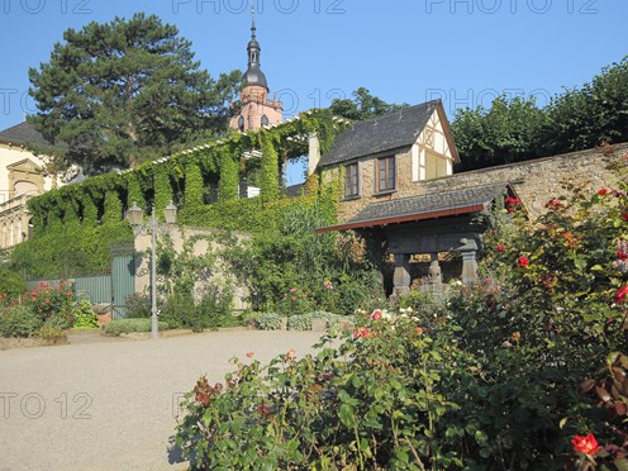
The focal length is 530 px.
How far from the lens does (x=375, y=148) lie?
18.9 m

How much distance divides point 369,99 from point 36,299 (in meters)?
30.7

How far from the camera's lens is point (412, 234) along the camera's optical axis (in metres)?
15.1

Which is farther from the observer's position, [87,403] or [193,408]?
[87,403]

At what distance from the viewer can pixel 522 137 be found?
76.5 feet

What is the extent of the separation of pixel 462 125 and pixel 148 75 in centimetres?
1823

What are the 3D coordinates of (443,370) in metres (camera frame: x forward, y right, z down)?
(3.03, 0.74, 0.77)

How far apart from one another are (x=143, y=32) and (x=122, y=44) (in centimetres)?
175

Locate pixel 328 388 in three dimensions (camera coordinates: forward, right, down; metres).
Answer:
(3.23, 0.09, 0.93)

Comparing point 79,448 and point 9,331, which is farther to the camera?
point 9,331

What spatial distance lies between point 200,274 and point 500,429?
46.4 feet

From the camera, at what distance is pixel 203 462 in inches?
126

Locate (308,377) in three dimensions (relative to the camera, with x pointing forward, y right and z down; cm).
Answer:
(317, -3, 86)

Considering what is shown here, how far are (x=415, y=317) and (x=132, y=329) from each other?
10331 millimetres

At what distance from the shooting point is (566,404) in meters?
2.51

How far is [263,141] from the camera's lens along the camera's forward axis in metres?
21.2

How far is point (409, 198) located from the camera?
17.0 m

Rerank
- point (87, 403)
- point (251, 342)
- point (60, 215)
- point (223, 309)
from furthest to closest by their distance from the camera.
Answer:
point (60, 215) > point (223, 309) > point (251, 342) > point (87, 403)

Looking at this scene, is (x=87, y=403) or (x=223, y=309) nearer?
(x=87, y=403)

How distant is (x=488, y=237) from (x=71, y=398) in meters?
4.96

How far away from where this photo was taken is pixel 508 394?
251 centimetres

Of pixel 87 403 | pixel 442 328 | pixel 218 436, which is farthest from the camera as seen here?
pixel 87 403

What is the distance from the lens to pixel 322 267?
1583 centimetres
